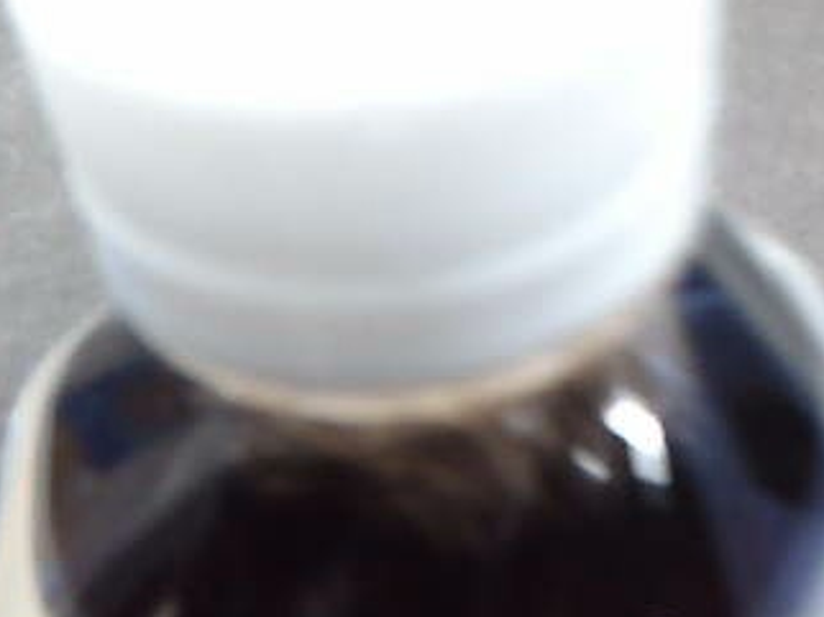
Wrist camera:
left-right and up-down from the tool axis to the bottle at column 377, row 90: 1.5 cm to the left; 4.0 cm up
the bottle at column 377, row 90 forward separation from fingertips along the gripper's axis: 0.7 cm
